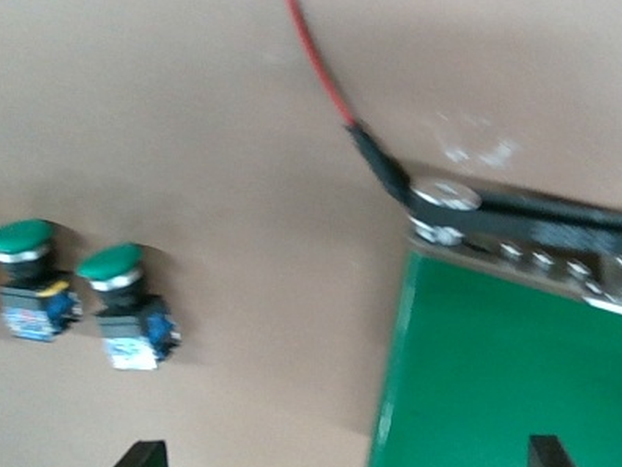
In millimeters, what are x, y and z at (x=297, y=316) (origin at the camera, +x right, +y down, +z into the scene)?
(-7, 52, 385)

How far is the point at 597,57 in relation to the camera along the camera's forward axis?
10.41 inches

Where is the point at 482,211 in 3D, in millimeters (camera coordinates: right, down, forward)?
(73, -9, 250)

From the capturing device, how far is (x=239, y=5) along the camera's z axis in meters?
0.325

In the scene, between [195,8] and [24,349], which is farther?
[24,349]

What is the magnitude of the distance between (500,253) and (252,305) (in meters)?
0.187

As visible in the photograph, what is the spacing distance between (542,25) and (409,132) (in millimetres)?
84

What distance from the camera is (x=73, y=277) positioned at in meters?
0.449

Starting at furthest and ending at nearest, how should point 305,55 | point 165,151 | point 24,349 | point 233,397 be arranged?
point 24,349 → point 233,397 → point 165,151 → point 305,55

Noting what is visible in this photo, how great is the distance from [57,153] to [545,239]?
0.313m

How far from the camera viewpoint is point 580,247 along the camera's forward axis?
0.248 m

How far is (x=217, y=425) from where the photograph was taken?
0.447 meters

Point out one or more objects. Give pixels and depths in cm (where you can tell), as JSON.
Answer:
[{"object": "red wire", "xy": [296, 10]}, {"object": "conveyor belt", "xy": [544, 387], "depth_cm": 26.0}]

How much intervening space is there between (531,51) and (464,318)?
13.0 cm

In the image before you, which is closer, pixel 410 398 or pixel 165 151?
pixel 410 398

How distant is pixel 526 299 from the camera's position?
0.817 ft

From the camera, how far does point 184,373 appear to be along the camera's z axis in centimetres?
44.1

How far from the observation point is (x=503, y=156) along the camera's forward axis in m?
0.298
